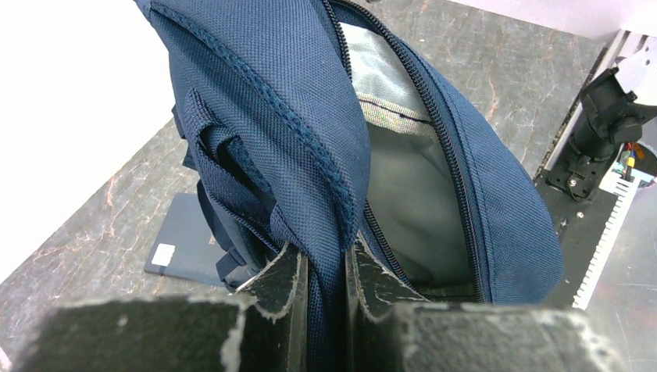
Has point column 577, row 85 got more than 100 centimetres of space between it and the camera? no
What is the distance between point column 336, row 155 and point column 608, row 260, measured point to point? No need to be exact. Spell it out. fifty-seven centimetres
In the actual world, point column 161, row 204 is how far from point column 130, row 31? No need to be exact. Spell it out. thirty-three centimetres
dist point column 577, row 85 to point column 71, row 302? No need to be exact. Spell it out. one hundred one centimetres
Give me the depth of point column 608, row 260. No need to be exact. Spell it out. forty-eight centimetres
